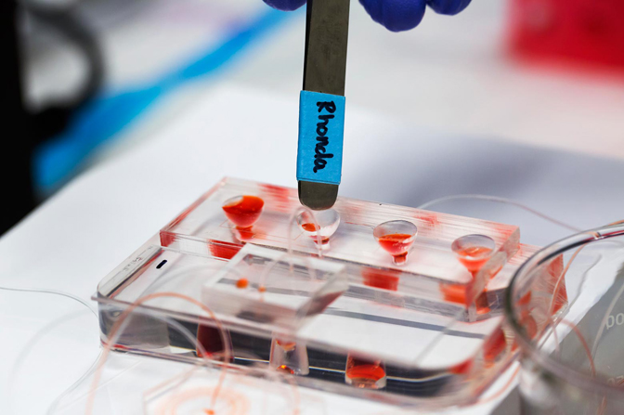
the blue tape label at (x=320, y=137) grasp width: 1.1 centimetres
distance the transparent acrylic tray at (x=320, y=298) to the blue tape label at (x=320, y=137): 4.6 centimetres
the blue tape label at (x=320, y=137) max extent: 2.3 centimetres
